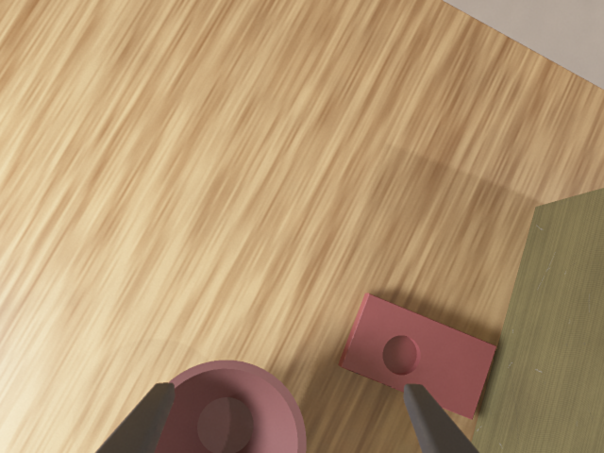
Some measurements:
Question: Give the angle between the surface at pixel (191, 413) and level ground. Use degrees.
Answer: 59

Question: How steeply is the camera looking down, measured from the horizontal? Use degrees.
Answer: 81

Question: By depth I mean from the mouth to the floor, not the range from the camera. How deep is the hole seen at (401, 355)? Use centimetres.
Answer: 0.6

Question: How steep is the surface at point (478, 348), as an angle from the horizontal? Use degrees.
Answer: 0

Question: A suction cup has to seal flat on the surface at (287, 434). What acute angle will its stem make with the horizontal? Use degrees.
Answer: 30

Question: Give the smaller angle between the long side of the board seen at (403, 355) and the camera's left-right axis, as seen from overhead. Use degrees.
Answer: 22

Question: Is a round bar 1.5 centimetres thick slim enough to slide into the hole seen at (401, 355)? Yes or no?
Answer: yes

